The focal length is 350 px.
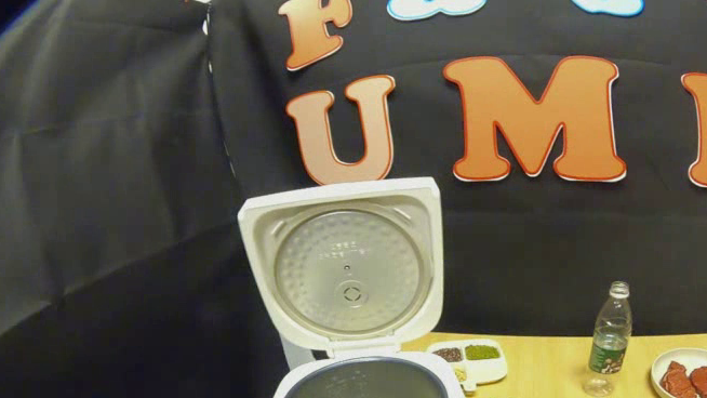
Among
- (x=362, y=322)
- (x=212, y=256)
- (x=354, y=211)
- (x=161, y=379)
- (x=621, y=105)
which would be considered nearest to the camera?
(x=354, y=211)

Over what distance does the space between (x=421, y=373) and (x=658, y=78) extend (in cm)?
76.3

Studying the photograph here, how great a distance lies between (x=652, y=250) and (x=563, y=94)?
0.401m

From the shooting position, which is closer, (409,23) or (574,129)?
(574,129)

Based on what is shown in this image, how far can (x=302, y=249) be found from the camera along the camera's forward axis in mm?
425

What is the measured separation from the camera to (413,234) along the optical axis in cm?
40.0

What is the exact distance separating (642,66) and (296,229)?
72.8 centimetres

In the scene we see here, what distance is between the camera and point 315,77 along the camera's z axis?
2.963ft

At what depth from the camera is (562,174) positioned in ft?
1.952

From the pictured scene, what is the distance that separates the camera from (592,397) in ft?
1.233

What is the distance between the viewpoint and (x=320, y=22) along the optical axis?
87.8 cm

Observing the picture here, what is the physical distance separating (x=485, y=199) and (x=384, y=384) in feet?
1.538

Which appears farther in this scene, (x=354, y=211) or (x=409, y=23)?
(x=409, y=23)

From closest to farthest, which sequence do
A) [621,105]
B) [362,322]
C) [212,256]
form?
[362,322] < [621,105] < [212,256]

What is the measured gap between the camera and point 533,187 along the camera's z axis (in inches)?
24.89

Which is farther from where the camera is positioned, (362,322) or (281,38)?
(281,38)

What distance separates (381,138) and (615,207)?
54.5 centimetres

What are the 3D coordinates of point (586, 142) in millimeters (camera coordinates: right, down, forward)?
(438, -152, 560)

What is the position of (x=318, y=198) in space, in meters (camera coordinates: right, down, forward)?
(-0.040, -0.002, 0.393)

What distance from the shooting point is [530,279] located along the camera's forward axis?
65.1cm

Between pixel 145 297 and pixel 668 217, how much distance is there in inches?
44.61

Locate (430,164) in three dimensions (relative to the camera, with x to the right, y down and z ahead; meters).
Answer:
(0.167, -0.089, 0.753)

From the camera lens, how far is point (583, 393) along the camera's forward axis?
15.61 inches
